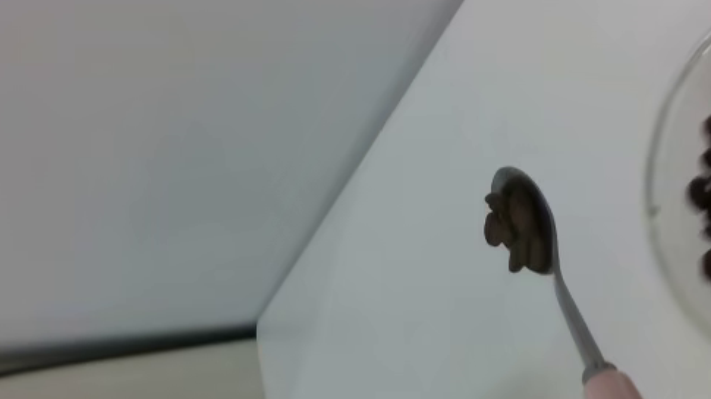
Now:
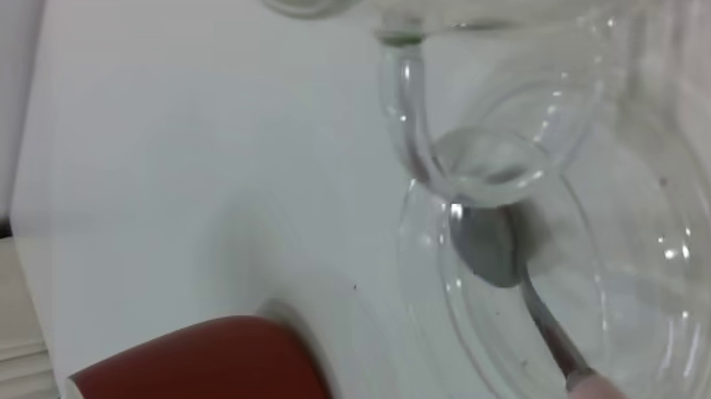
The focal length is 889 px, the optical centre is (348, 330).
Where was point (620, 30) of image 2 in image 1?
out of view
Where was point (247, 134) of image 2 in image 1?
[548, 325]
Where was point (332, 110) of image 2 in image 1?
[640, 331]
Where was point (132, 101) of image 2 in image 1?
[428, 271]
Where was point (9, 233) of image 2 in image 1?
[253, 337]
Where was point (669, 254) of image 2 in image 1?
out of view
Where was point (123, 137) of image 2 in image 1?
[411, 294]
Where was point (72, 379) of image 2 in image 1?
out of view
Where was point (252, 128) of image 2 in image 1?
[555, 323]
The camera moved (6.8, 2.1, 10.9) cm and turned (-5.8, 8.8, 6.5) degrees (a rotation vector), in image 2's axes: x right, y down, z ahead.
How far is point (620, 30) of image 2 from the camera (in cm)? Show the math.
In image 1: out of view, so can't triangulate
Depth by eye ≈ 18.4 cm
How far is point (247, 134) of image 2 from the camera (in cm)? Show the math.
In image 1: (548, 325)
Lens distortion: small
With the camera's turn undone = (548, 325) rotated by (5.8, -8.8, -6.5) degrees = (402, 221)
Parallax in x = 402 - 247 = 155 px
Pixels from centre = 402 - 348 = 54 px
Depth = (focal length * move right - pixels from centre * move ahead) / parallax = (889 * 6.8 - 54 * 10.9) / 155 = (6045.2 - 588.6) / 155 = 5456.6 / 155 = 35.2 cm
